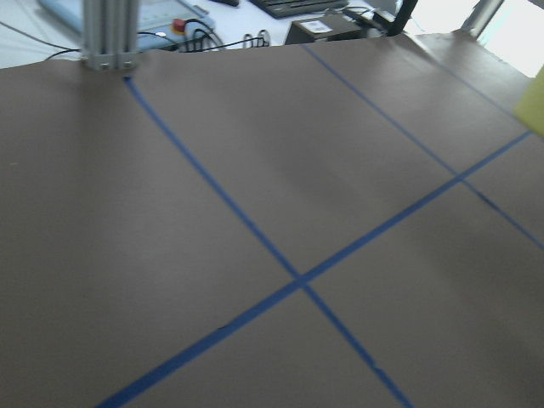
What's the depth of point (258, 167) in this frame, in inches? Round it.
~21 in
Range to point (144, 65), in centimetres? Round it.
~60 cm
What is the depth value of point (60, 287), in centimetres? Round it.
~35 cm
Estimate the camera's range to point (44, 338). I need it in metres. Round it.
~0.32 m
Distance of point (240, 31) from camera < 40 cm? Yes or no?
No
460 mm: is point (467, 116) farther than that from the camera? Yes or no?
Yes
